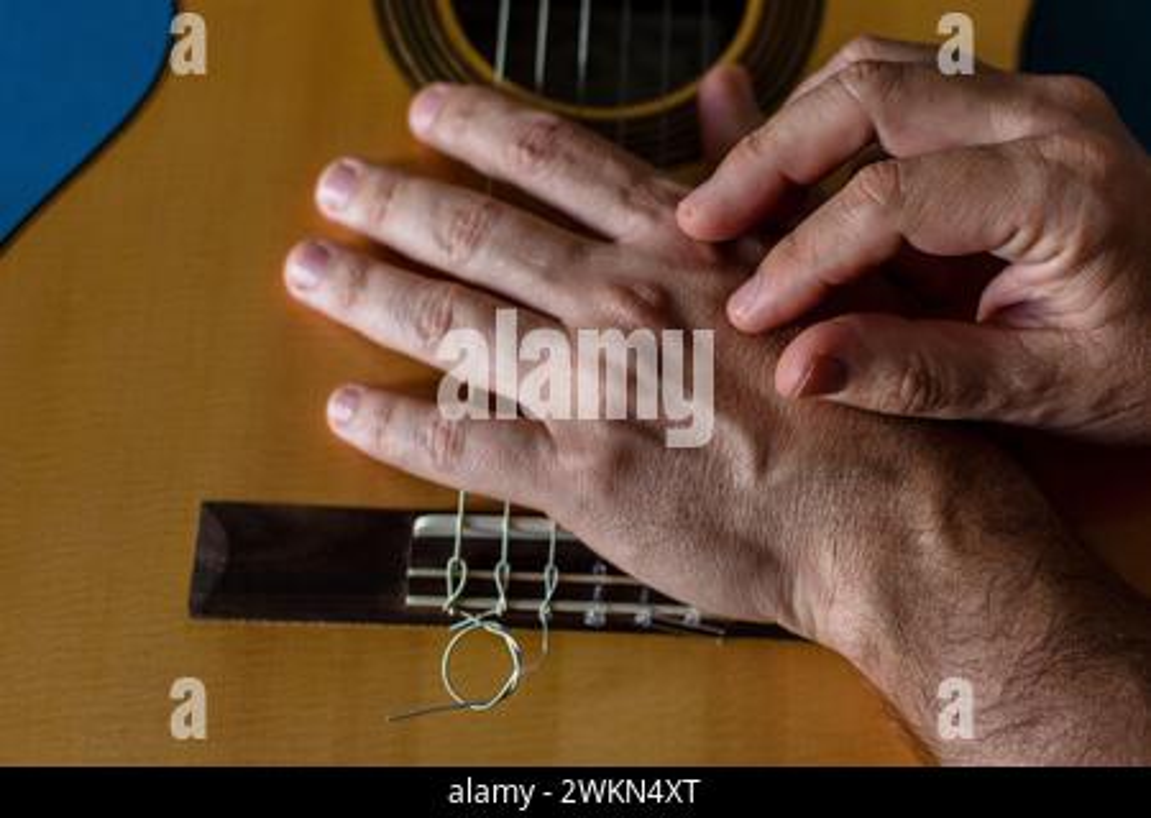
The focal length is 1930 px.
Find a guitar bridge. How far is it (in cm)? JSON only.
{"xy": [415, 571], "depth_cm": 51.2}
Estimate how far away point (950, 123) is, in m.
0.50
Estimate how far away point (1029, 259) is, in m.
0.49
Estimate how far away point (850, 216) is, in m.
0.49
